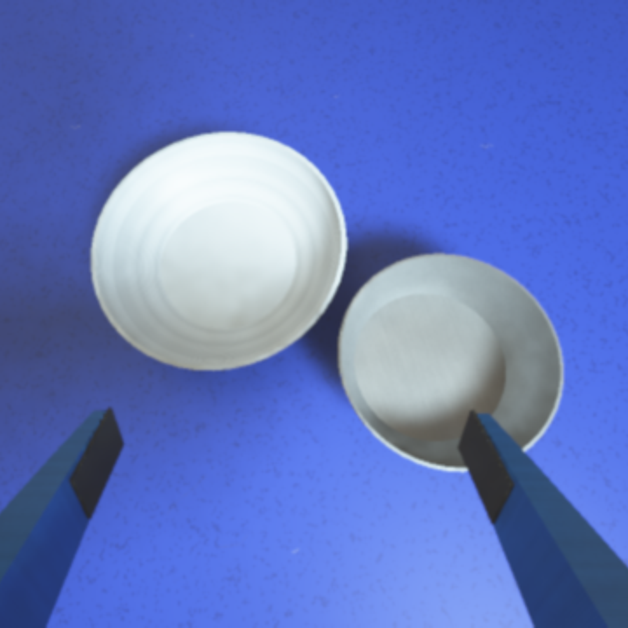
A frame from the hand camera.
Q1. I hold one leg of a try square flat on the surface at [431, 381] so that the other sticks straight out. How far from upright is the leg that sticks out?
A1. 0°.

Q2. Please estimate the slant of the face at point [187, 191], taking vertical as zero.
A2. 52°.

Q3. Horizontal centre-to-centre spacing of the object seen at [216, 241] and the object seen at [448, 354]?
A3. 10.7 cm.

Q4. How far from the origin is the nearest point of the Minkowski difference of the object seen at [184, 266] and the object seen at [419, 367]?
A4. 0.8 cm.

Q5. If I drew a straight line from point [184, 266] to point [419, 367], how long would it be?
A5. 12.3 cm.

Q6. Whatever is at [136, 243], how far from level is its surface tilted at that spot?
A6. 40°.

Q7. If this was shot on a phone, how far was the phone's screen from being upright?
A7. 75°.

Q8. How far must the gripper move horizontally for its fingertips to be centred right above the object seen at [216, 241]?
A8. 8.6 cm.

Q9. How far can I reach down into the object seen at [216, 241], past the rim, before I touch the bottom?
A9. 2.4 cm.

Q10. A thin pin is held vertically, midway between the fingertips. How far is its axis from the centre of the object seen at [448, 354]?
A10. 6.4 cm.

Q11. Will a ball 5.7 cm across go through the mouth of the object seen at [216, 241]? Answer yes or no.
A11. Yes.

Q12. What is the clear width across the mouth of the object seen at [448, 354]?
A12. 8.1 cm.

